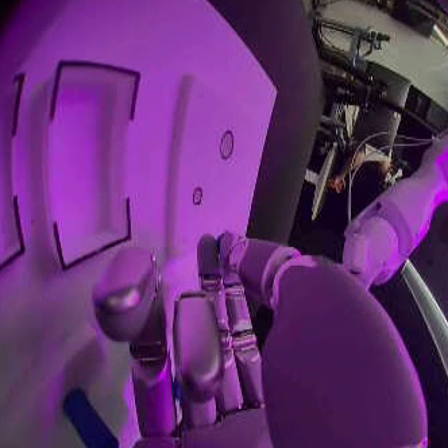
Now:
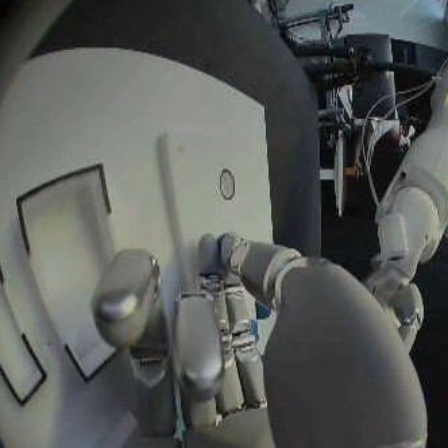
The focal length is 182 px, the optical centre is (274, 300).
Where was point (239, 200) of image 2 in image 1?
[233, 163]
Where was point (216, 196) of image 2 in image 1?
[215, 151]
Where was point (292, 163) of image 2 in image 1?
[284, 152]
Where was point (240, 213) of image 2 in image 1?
[230, 176]
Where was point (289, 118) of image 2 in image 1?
[294, 110]
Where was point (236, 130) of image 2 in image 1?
[248, 101]
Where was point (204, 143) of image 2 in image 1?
[219, 100]
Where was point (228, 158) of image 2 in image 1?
[234, 122]
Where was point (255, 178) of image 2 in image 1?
[250, 151]
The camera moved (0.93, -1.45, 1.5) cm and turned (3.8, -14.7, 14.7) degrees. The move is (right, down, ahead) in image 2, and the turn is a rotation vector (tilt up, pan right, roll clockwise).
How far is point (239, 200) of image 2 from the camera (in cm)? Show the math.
Same point in image 1: (233, 163)
Lens distortion: too large to triangulate
Depth ~ 17.0 cm
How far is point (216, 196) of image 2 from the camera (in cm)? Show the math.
Same point in image 1: (215, 151)
Lens distortion: too large to triangulate
Depth ~ 13.9 cm
